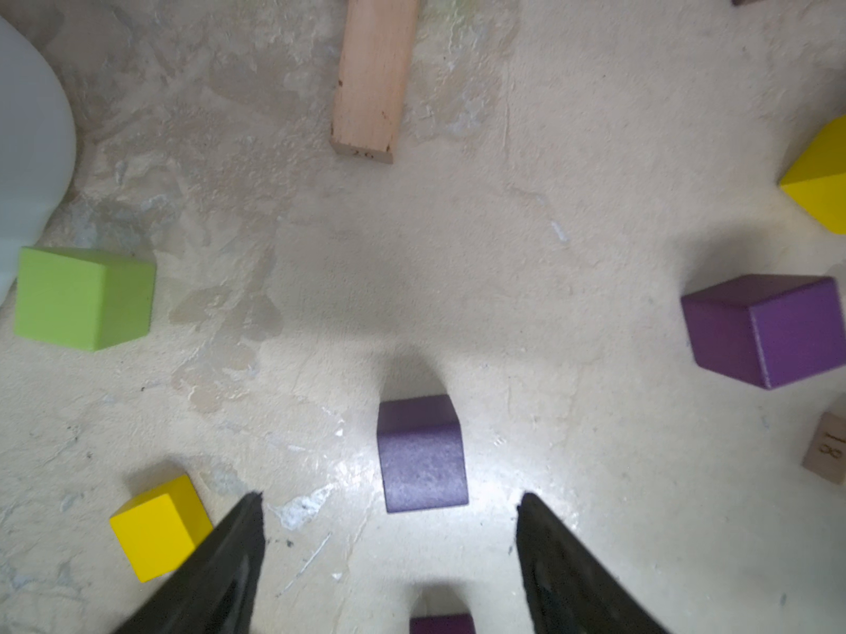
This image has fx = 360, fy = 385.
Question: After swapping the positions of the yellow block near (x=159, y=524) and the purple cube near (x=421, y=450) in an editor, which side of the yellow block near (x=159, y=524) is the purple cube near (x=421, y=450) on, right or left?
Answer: Left

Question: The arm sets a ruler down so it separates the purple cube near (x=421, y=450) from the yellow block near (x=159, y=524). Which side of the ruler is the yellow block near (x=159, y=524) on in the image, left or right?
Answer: Left

